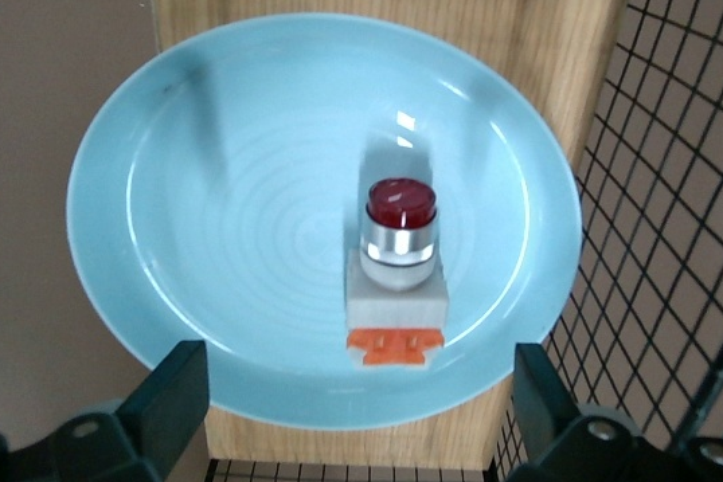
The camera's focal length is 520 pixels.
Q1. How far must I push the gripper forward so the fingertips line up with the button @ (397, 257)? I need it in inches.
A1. 0.7

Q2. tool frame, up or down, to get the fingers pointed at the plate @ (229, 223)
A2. up

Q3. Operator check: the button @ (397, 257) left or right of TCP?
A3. right

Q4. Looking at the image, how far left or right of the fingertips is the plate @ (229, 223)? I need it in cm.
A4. left by 5.5

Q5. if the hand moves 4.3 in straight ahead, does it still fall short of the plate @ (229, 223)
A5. no

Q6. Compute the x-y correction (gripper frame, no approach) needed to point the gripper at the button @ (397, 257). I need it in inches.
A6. right by 0.4 / up by 1.3

